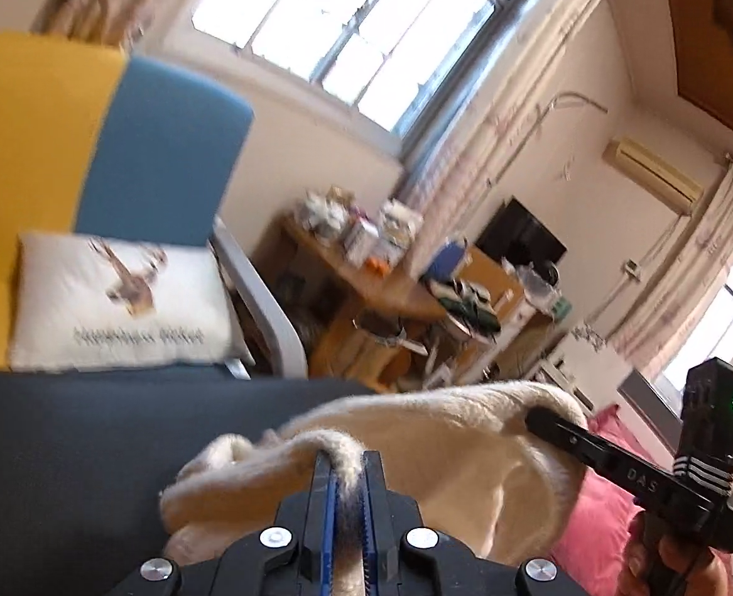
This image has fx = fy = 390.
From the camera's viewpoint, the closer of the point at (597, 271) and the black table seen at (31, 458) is the black table seen at (31, 458).
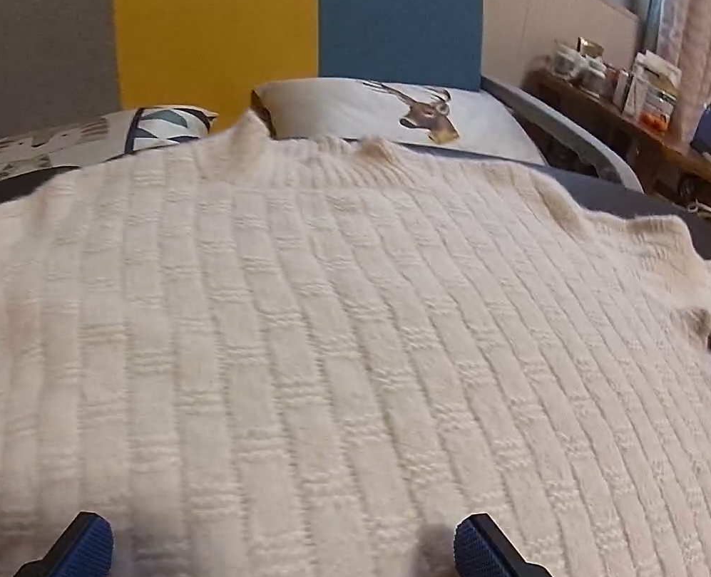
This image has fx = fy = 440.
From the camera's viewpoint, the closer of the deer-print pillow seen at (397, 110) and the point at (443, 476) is the point at (443, 476).
